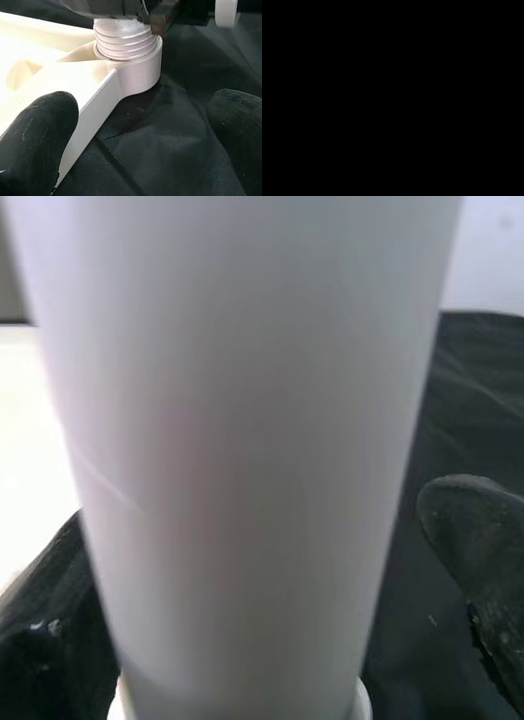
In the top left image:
Measured from the camera, the corner socket at (139,68) is 18.1 centimetres away.
The segment joining the point at (103,175) and the corner socket at (139,68) has a length of 8.1 centimetres.
The distance between the lens and the point at (103,149) is 16.6 centimetres.
